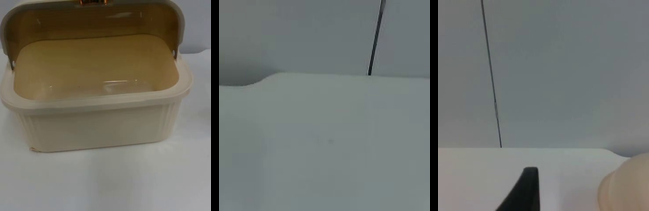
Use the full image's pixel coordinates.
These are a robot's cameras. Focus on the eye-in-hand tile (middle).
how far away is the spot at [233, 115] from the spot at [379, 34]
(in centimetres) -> 18.8
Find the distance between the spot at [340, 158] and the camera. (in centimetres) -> 60.0
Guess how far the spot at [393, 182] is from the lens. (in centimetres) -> 58.1
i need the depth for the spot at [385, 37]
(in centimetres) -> 64.7
